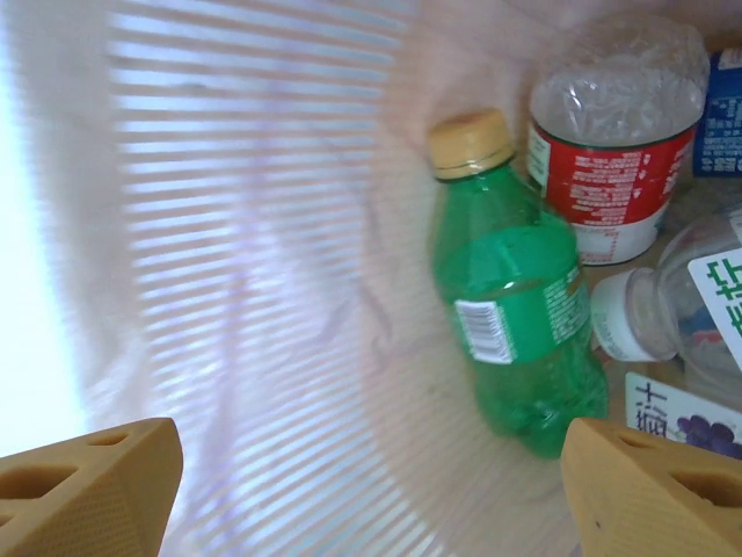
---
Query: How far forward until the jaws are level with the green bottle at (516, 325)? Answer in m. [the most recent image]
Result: The forward offset of the green bottle at (516, 325) from the gripper's fingertips along the gripper's axis is 0.080 meters.
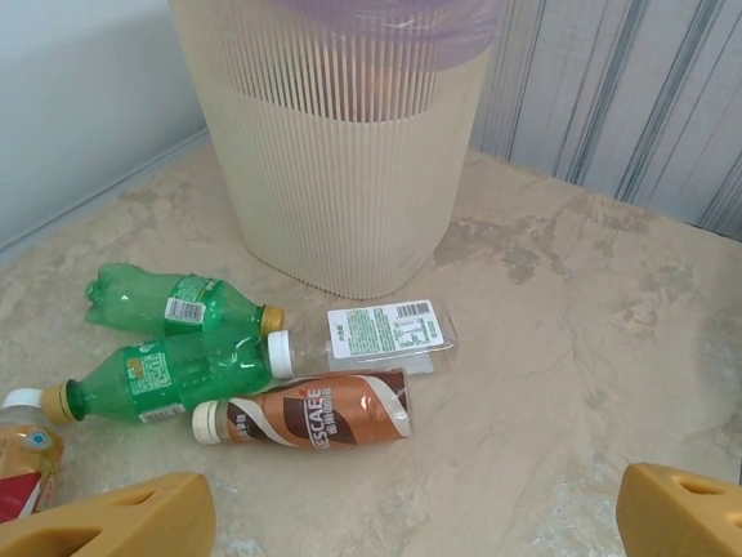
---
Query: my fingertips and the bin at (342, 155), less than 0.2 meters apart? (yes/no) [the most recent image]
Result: no
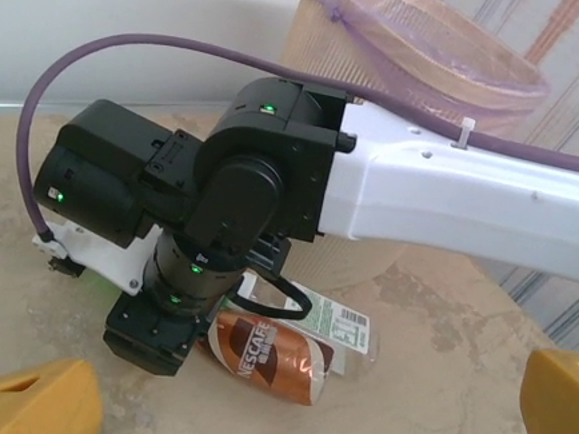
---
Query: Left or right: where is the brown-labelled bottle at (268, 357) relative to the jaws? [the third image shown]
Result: Relative to the end effector, the brown-labelled bottle at (268, 357) falls on the left.
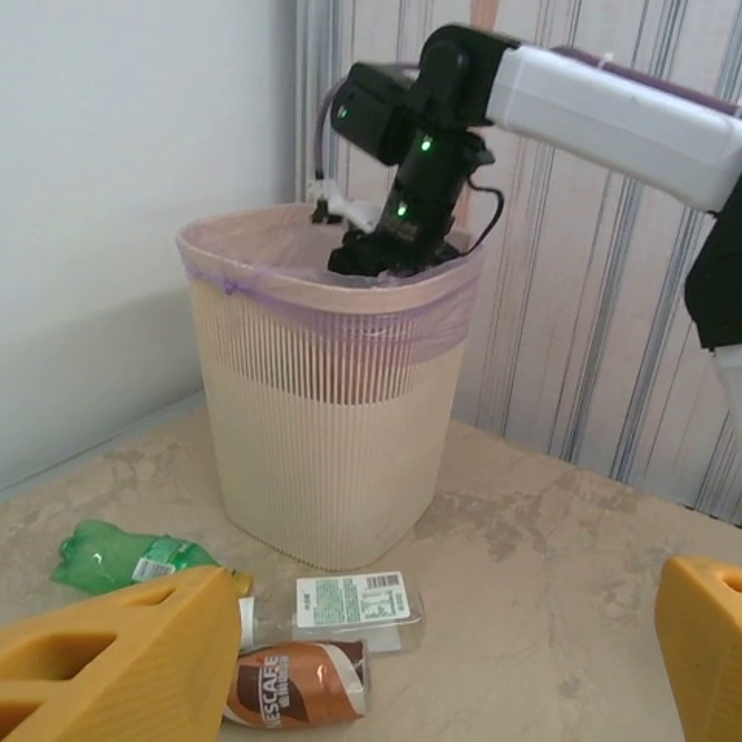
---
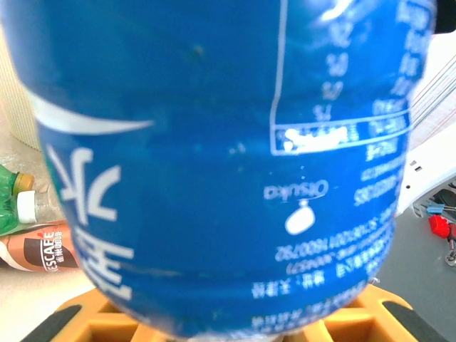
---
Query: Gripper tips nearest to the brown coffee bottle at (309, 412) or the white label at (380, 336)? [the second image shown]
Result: The hand is nearer to either the brown coffee bottle at (309, 412) or the white label at (380, 336), and that one is the brown coffee bottle.
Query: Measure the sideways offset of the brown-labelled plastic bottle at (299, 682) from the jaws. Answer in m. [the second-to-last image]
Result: The left/right gap between the gripper fingers and the brown-labelled plastic bottle at (299, 682) measures 0.100 meters to the left.
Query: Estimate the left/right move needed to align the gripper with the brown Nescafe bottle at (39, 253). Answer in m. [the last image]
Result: The left/right displacement of the brown Nescafe bottle at (39, 253) relative to the tool tip is 0.200 meters to the left.
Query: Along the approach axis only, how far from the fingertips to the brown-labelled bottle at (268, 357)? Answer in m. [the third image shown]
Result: Along the gripper's pointing direction, the brown-labelled bottle at (268, 357) lies ahead of the fingertips by 0.262 meters.
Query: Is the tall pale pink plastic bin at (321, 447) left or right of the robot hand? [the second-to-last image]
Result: The tall pale pink plastic bin at (321, 447) is positioned to the gripper's left.
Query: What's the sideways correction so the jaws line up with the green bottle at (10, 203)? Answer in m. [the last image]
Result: Lining my fingers up with the green bottle at (10, 203) takes a sideways move of 0.256 meters to the left.
